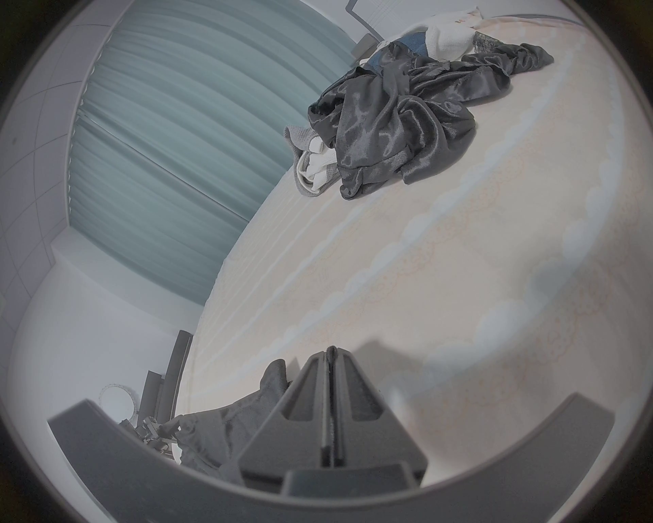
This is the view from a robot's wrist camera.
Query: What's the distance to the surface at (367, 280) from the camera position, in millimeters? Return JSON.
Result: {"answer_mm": 126}
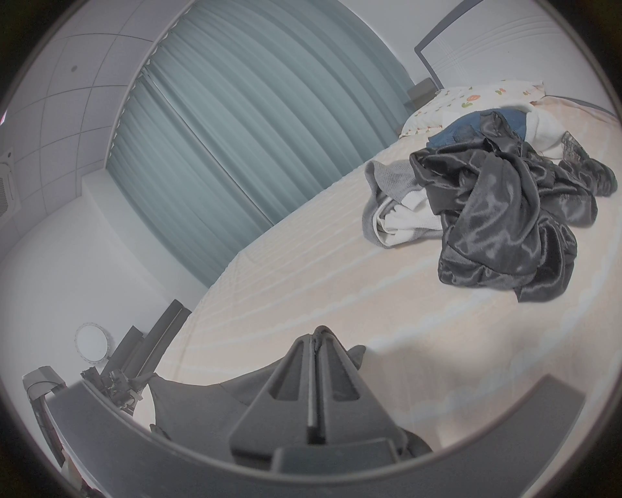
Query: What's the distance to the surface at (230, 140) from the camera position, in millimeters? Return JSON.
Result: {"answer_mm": 1228}
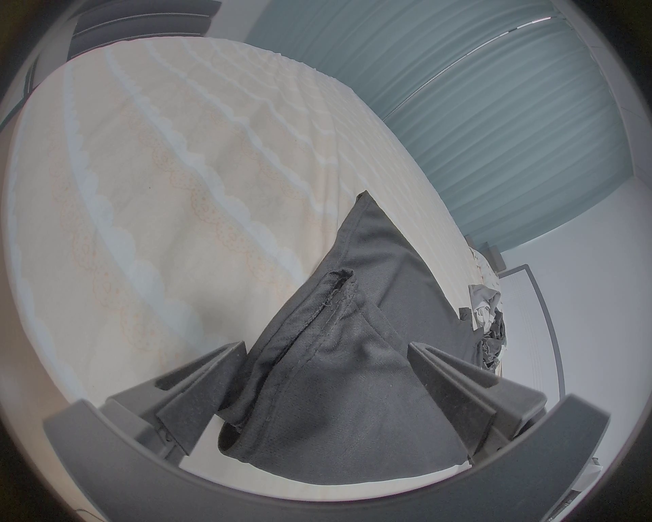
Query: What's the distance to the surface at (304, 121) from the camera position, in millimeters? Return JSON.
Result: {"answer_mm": 230}
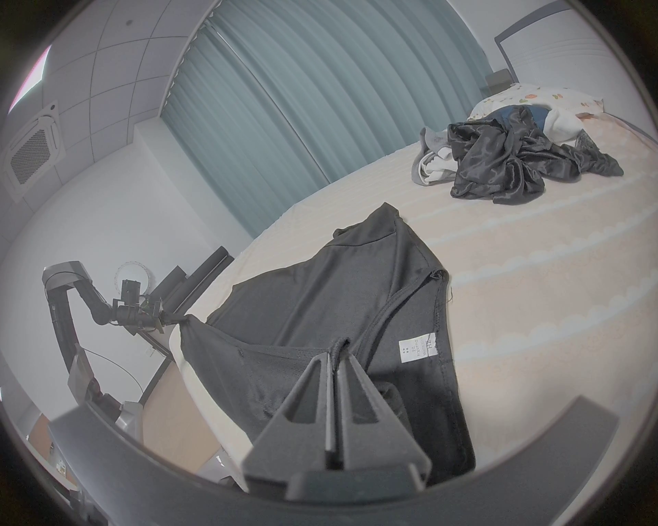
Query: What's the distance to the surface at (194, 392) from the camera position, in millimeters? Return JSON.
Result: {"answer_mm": 251}
